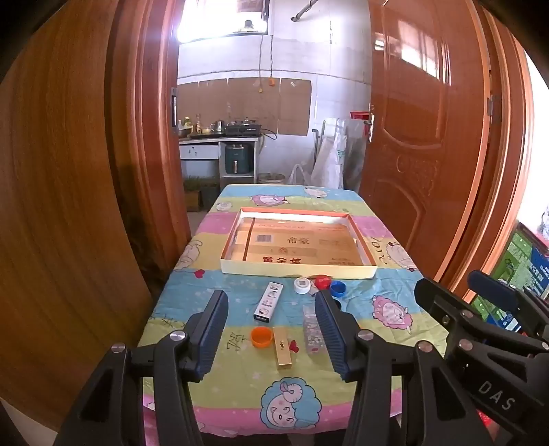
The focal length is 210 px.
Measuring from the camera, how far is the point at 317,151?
2.10 meters

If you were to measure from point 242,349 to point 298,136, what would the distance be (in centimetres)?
225.4

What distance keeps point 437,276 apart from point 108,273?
0.91 meters

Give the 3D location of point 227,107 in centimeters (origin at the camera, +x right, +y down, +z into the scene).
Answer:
(-49.1, -143.5, 191.4)

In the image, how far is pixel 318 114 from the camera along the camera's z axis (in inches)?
77.41

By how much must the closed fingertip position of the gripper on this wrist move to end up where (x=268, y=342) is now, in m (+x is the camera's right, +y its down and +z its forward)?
(-0.006, 0.103, 0.131)

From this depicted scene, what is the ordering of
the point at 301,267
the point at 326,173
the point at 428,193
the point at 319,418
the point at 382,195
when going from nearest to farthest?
the point at 319,418 < the point at 301,267 < the point at 428,193 < the point at 382,195 < the point at 326,173

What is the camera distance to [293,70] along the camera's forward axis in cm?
169.5

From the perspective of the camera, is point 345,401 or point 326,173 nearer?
point 345,401

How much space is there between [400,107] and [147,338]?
1187 mm

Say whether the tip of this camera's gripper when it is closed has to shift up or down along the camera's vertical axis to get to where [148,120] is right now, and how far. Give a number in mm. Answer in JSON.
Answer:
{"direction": "up", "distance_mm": 229}

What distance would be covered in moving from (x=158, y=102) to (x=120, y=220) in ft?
0.70

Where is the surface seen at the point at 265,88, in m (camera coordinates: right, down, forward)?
(-0.074, -1.608, 1.813)

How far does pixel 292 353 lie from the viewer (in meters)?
0.26

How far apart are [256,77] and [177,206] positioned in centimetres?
213.0

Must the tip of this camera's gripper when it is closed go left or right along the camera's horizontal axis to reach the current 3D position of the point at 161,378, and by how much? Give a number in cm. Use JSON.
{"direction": "left", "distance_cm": 3.7}

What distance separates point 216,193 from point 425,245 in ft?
5.92

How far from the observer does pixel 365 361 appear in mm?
64

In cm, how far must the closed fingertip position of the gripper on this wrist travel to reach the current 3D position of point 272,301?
20.3

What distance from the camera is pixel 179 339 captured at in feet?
0.24

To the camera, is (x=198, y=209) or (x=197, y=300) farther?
(x=198, y=209)

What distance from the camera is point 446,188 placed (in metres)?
0.53

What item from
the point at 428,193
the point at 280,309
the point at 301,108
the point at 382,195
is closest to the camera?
the point at 280,309

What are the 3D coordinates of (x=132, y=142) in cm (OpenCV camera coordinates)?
(-21.7, -15.0, 24.8)

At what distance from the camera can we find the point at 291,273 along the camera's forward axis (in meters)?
0.38

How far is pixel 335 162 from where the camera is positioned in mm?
1532
